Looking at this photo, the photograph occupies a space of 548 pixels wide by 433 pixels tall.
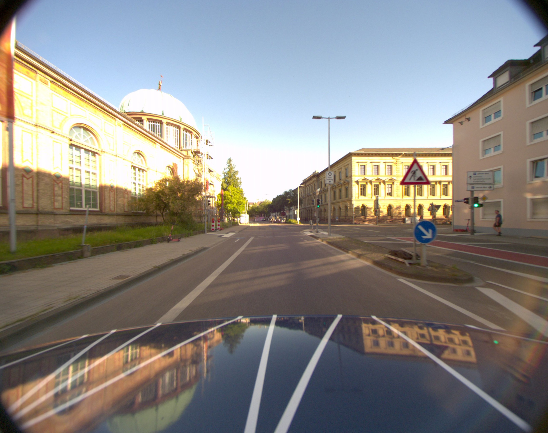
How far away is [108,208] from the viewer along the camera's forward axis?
14658mm

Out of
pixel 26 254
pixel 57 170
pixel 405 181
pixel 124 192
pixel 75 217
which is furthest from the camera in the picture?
pixel 124 192

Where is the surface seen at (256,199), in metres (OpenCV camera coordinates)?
(-4.20, -4.35, 44.34)

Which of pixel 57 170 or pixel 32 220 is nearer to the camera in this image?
pixel 32 220

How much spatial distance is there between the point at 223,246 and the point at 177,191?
7155mm

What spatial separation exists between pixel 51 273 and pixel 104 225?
34.6 ft

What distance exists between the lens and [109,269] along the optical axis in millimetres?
6061

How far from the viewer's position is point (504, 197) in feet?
48.9

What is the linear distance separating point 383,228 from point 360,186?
21.5m

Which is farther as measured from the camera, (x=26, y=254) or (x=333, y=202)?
(x=333, y=202)

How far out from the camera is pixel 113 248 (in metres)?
8.29

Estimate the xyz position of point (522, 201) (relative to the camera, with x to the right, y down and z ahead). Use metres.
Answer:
(17.78, -1.21, 13.84)

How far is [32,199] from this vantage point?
10114mm

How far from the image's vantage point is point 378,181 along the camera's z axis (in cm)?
4430

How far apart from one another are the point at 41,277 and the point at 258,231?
62.1ft

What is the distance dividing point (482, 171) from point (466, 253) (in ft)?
39.1

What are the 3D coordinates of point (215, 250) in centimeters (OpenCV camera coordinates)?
(-329, 173, 1062)

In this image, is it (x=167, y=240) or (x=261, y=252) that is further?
(x=167, y=240)

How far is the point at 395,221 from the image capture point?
145ft

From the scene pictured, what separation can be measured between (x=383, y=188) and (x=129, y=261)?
48.9 meters

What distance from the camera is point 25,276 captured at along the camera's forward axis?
17.4ft

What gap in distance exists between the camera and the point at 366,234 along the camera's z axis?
54.7ft

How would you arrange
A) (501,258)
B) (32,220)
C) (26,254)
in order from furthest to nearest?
(32,220)
(501,258)
(26,254)
